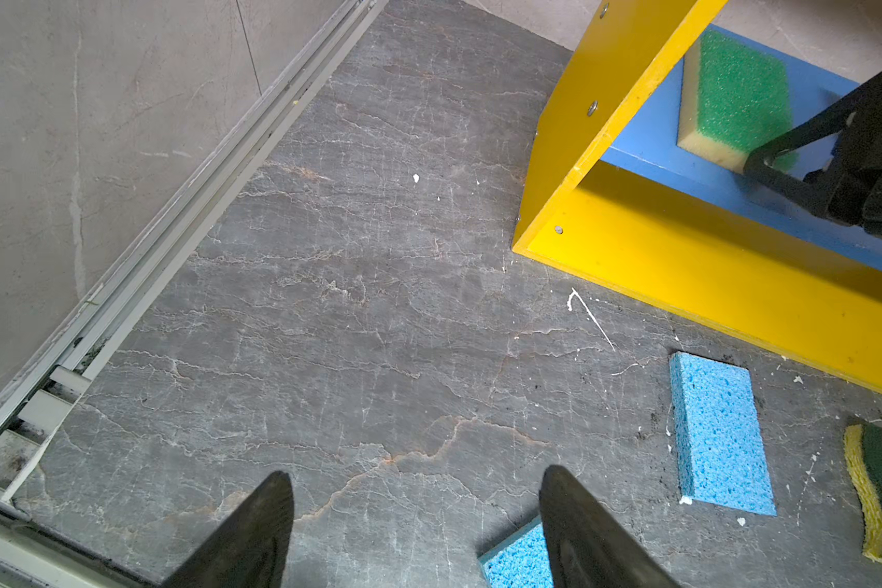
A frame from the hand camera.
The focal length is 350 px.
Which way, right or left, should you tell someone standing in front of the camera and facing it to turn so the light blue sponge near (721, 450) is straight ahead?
Left.
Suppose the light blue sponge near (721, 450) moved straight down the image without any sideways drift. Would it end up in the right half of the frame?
Yes.
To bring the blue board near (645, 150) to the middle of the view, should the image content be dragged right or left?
Left.
